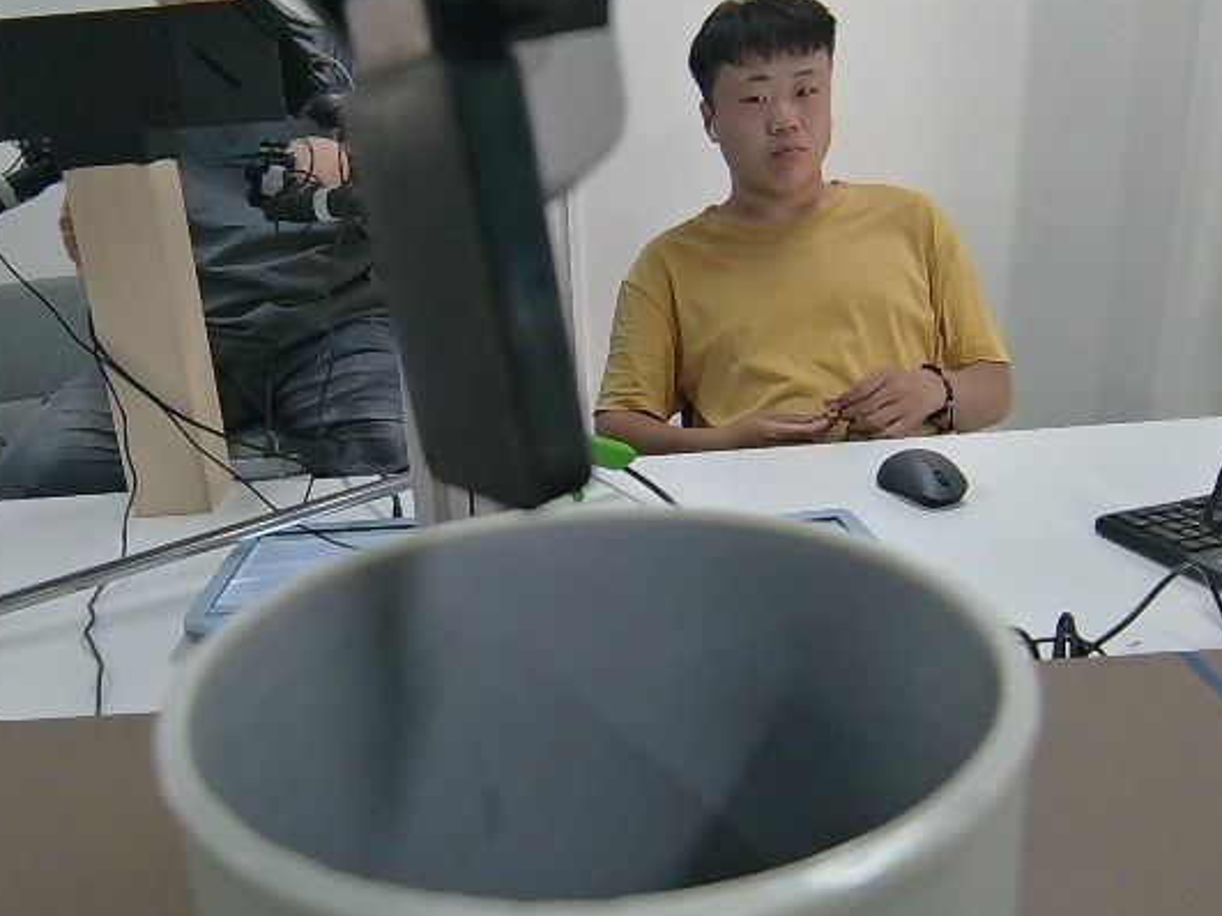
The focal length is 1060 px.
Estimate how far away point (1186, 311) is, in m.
2.110
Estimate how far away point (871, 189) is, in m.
1.588
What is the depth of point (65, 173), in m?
1.136
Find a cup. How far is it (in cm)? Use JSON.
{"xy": [587, 762], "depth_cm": 14.6}
